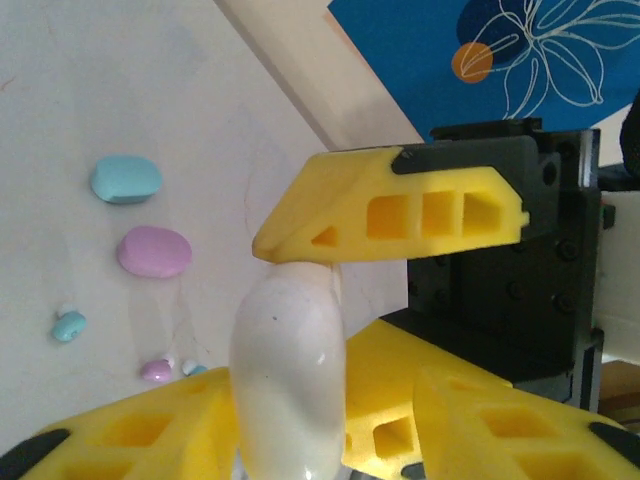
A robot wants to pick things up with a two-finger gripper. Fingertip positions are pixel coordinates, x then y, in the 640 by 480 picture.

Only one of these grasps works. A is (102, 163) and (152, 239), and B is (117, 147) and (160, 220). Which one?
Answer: B

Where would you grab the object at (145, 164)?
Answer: [[73, 172], [165, 202]]

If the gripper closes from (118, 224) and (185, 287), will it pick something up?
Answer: Yes

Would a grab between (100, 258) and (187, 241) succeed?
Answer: Yes

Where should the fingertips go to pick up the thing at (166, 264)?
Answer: [[149, 297], [152, 219]]

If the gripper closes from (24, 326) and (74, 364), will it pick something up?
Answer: No

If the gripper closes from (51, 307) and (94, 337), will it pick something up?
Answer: Yes

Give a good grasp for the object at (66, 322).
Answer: [[43, 309], [91, 345]]

